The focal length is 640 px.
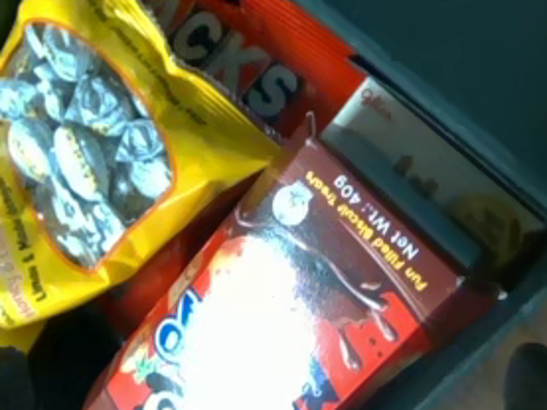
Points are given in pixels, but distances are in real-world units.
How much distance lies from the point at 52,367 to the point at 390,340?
148 millimetres

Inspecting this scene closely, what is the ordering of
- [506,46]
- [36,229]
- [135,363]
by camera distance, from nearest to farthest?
[506,46], [135,363], [36,229]

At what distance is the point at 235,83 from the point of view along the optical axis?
0.765 ft

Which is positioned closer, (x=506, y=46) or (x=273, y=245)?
(x=506, y=46)

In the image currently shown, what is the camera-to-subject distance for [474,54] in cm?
15.8

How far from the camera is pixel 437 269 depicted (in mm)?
172

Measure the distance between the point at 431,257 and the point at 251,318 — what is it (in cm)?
5.7

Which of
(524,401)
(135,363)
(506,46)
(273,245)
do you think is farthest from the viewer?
(135,363)

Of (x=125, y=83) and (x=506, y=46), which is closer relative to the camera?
(x=506, y=46)

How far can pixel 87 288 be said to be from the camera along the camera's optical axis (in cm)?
23.2

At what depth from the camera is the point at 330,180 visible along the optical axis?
0.182 metres

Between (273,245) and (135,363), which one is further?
(135,363)

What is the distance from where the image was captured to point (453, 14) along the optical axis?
0.160m

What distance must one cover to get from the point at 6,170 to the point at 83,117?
4.5 cm

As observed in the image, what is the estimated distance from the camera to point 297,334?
0.623ft

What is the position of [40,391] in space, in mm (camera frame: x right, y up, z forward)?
(-89, -71, 248)

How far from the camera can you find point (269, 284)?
192mm

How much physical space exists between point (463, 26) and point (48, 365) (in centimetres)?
20.3

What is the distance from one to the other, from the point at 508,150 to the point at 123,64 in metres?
0.124

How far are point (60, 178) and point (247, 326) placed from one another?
86mm

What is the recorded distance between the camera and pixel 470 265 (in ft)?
0.593

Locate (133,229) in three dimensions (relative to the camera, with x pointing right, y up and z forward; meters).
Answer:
(-0.048, -0.008, 0.219)

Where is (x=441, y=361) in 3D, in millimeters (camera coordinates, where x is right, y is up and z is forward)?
(45, -42, 177)
